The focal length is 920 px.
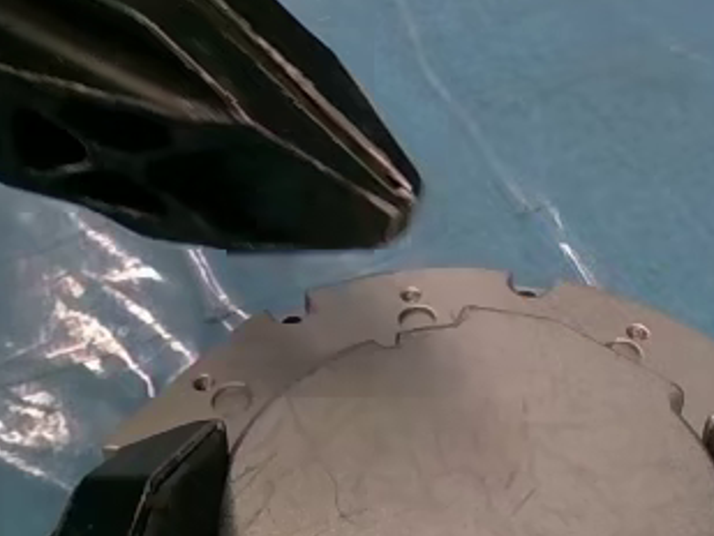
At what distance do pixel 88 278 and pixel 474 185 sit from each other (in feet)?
0.266

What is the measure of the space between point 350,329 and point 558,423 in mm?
30

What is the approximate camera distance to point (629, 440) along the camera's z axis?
0.316 ft

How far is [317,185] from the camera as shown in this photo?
8.7 cm

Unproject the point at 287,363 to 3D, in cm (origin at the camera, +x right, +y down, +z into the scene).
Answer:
(-0.9, 1.2, 11.3)

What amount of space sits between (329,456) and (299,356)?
2.0 centimetres

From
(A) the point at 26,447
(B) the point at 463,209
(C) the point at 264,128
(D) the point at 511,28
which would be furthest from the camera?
(D) the point at 511,28

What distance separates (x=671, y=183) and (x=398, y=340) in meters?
0.100

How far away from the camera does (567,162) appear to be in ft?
0.641

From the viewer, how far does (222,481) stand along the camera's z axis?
0.312ft

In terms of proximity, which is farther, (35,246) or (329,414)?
(35,246)

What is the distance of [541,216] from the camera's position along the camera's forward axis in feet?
0.606

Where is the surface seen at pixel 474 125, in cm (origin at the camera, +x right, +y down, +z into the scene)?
(2.6, -3.1, 20.9)

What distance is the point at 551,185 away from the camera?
0.627ft

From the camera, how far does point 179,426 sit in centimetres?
9.9

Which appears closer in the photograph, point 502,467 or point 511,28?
point 502,467

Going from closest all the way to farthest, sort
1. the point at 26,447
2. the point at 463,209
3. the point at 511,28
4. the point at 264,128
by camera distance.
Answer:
the point at 264,128
the point at 26,447
the point at 463,209
the point at 511,28

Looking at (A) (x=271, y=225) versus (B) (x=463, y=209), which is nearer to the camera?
(A) (x=271, y=225)

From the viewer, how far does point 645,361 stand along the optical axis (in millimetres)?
111

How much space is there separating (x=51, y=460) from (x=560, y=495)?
95 millimetres

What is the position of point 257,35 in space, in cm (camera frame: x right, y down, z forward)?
(-1.0, -2.2, 9.2)

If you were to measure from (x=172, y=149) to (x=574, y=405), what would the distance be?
51 mm

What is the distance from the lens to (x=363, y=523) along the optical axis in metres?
0.090
